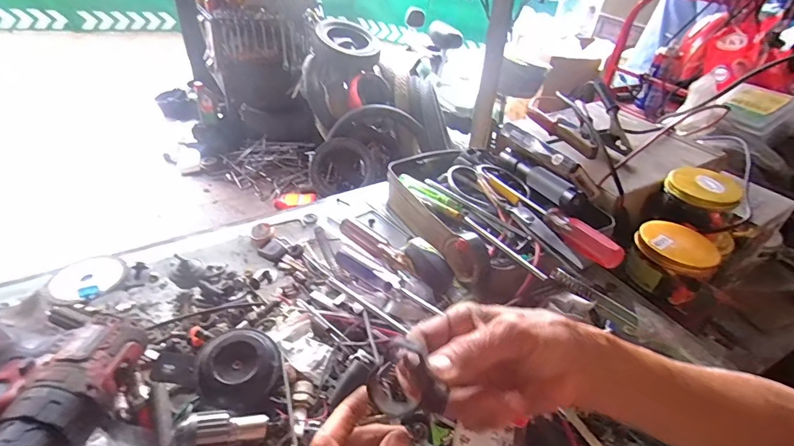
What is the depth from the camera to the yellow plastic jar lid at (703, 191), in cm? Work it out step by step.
Opposite edges: (664, 178), (743, 198)
True span across the line of sight ~ 10.6 cm
Span in pixels = sqrt((743 - 664)**2 + (198 - 178)**2) = 81 px
Focal length ~ 420 px
Depth = focal length * true span / span in pixels = 420 * 10.6 / 81 = 55.0 cm
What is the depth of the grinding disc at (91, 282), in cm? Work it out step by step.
Opposite edges: (47, 293), (127, 267)
True span across the line of sight ~ 9.1 cm
Span in pixels = sqrt((127 - 47)**2 + (293 - 267)**2) = 84 px
Depth = focal length * true span / span in pixels = 420 * 9.1 / 84 = 45.5 cm
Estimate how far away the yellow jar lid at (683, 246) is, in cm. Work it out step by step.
Opposite edges: (636, 231), (719, 265)
True span across the line of sight ~ 10.3 cm
Span in pixels = sqrt((719 - 636)**2 + (265 - 231)**2) = 90 px
Depth = focal length * true span / span in pixels = 420 * 10.3 / 90 = 48.1 cm
